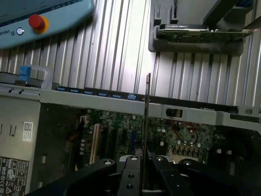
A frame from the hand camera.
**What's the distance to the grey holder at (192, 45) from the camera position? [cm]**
About 34.9 centimetres.

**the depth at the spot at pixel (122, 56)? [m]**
Roughly 0.372 metres.

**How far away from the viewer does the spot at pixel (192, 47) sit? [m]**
The depth is 0.351 metres.

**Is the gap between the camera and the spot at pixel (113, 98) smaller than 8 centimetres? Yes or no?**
No.

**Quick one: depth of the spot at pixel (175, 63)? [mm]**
Roughly 365 millimetres from the viewpoint.

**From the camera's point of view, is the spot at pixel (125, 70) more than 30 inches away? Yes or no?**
No.

